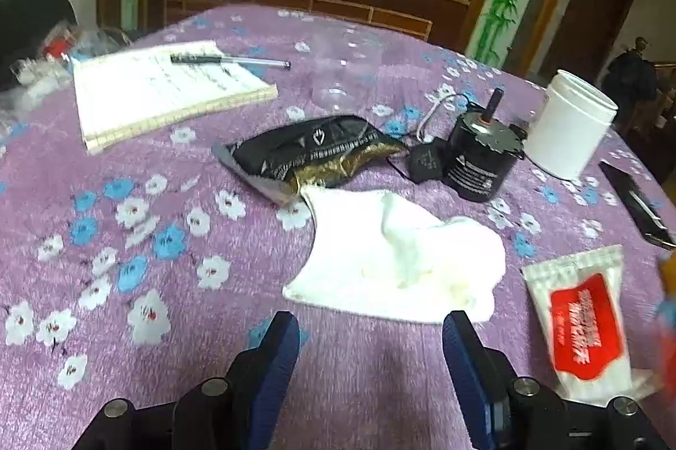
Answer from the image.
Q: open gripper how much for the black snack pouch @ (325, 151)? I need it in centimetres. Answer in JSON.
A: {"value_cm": 4.4}
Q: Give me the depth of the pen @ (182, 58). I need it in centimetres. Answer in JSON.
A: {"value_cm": 32.7}
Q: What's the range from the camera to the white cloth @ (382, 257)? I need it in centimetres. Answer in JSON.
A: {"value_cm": 20.1}
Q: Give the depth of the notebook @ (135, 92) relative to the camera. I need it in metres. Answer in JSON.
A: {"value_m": 0.261}
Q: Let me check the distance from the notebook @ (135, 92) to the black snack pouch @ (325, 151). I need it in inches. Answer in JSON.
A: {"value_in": 8.2}
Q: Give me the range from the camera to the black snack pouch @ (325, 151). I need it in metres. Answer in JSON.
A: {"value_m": 0.234}
